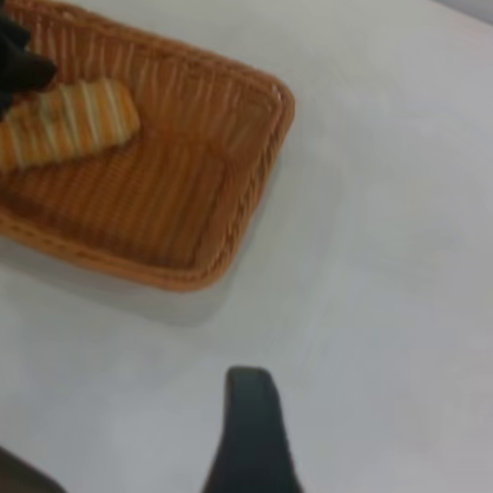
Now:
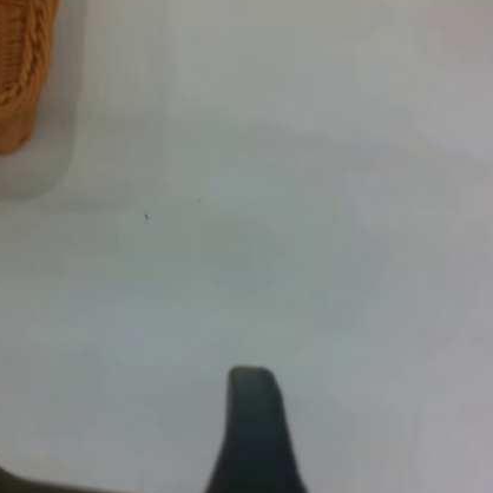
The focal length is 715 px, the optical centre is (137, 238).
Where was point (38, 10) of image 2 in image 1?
[240, 207]
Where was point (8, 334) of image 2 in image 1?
[130, 435]
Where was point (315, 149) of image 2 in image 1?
[426, 373]
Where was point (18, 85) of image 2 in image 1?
[203, 269]
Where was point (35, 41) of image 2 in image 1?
[230, 235]
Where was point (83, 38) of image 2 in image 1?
[267, 202]
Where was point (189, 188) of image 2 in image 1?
[309, 367]
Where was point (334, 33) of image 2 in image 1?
[481, 273]
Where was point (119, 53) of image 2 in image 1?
[292, 226]
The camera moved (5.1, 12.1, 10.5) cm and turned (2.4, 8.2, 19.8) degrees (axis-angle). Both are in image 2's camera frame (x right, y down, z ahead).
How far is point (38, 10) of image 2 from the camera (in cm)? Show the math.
In image 1: (240, 207)
Lens distortion: small
With the camera's turn undone = (240, 207) rotated by (-2.4, -8.2, -19.8) degrees = (128, 221)
Parallax in y = 221 − 10 = 211 px
Pixels from centre = 221 − 238 = -17 px
Depth = (focal length × move down − pixels from centre × move ahead) ÷ parallax = (715 × 12.1 − (-17) × 10.5) ÷ 211 = (8651.5 − (-178.5)) ÷ 211 = 8830 ÷ 211 = 41.8 cm
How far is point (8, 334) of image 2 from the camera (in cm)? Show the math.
In image 1: (130, 435)
Lens distortion: small
With the camera's turn undone = (130, 435) rotated by (-2.4, -8.2, -19.8) degrees = (102, 476)
Parallax in y = 476 − 334 = 142 px
Pixels from centre = 476 − 238 = 238 px
Depth = (focal length × move down − pixels from centre × move ahead) ÷ parallax = (715 × 12.1 − 238 × 10.5) ÷ 142 = (8651.5 − 2499) ÷ 142 = 6152.5 ÷ 142 = 43.3 cm
